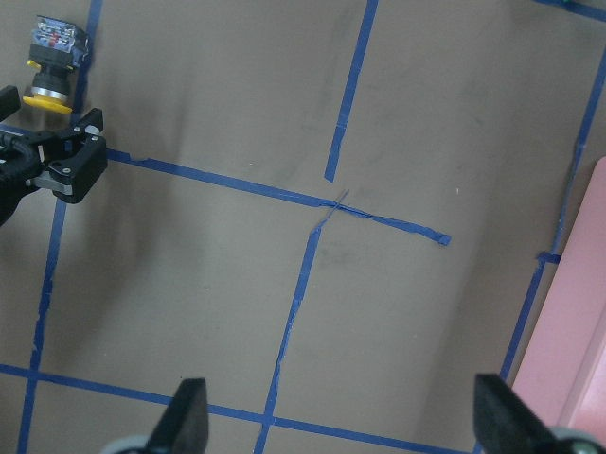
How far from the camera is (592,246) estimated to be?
0.411 meters

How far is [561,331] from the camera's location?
0.419 m

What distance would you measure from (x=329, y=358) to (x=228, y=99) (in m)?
0.278

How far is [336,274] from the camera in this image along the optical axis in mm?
443

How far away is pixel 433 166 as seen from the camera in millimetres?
432

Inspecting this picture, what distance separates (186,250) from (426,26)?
314 millimetres

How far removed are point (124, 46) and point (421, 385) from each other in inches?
17.58

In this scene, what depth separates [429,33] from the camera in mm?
413

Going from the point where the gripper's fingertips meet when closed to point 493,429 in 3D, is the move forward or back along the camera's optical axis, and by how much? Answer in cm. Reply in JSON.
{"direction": "back", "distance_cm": 3.0}

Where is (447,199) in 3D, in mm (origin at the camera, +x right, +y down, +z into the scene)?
(142, -29, 437)

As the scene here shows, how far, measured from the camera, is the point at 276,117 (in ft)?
1.371

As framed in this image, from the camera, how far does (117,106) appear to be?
0.410m

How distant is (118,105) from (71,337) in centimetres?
23.4

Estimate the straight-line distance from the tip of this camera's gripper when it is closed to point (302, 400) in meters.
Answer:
0.325

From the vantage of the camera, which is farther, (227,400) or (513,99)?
(227,400)

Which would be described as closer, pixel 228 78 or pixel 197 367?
pixel 228 78

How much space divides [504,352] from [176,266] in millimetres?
352

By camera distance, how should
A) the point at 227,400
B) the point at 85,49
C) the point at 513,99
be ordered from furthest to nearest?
the point at 227,400 → the point at 513,99 → the point at 85,49

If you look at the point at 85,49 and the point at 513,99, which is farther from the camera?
the point at 513,99

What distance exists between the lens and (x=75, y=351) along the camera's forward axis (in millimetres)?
442

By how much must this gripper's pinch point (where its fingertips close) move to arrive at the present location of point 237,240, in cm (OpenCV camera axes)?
(-7.8, -4.6, 27.3)

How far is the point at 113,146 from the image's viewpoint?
41.5 centimetres

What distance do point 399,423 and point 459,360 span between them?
3.68 inches

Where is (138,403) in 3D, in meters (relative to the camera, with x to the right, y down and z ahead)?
(-0.171, 0.181, 0.453)

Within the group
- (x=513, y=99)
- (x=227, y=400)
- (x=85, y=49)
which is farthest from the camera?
(x=227, y=400)

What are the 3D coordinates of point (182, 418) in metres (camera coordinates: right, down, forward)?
(-0.033, 0.052, 0.120)

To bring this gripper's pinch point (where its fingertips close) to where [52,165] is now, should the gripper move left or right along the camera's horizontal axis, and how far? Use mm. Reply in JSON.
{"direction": "left", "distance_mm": 194}
